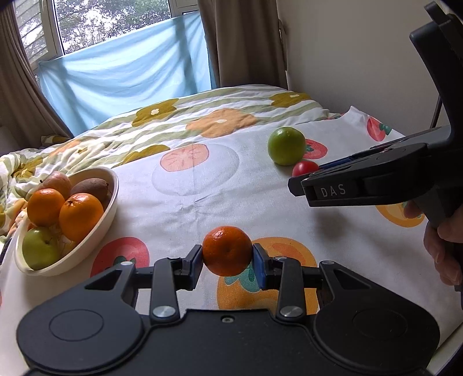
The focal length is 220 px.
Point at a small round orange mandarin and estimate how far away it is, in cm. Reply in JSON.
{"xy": [227, 250], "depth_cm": 13.4}
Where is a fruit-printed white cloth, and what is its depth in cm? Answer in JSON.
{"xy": [196, 203], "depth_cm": 25.2}
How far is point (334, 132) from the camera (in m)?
0.339
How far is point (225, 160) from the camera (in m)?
0.311
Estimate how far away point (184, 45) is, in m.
1.212
